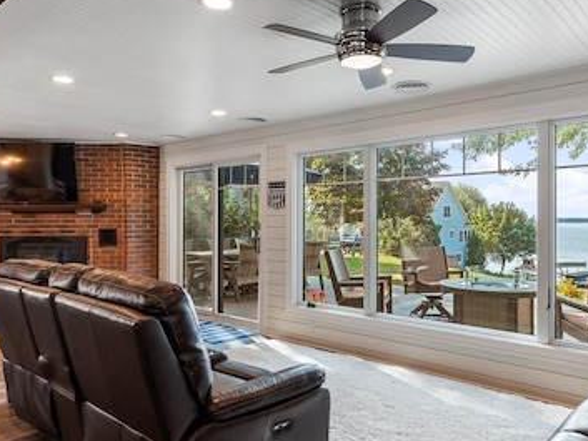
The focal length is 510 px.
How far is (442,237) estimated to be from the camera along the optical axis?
15.3 feet

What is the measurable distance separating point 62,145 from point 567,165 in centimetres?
587

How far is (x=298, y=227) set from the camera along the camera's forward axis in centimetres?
569

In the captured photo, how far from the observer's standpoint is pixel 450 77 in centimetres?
388

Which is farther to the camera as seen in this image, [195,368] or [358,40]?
[358,40]

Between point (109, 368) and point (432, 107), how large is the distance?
3497mm

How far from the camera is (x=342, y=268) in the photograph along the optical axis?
17.7ft

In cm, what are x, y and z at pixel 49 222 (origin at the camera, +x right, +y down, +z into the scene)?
(-330, 3, 690)

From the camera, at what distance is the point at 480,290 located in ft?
14.3

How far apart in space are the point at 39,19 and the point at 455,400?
3.61 meters

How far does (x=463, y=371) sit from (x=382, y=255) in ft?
4.44

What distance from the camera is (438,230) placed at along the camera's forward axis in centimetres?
469

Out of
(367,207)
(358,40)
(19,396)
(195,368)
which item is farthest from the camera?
(367,207)

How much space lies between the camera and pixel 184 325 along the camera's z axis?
1.98 m

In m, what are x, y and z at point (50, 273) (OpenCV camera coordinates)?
(-1.27, 0.28, 2.67)

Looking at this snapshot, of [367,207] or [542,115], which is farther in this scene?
[367,207]

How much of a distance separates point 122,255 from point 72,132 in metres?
1.80

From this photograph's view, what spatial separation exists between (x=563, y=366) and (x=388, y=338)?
151 cm

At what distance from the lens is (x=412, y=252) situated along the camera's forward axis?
4898 millimetres

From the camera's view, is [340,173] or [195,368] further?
[340,173]

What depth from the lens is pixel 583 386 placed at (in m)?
3.63

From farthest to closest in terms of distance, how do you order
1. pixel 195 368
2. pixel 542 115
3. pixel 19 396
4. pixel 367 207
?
pixel 367 207 → pixel 542 115 → pixel 19 396 → pixel 195 368

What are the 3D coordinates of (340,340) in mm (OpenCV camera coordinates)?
(482, 1226, 5164)
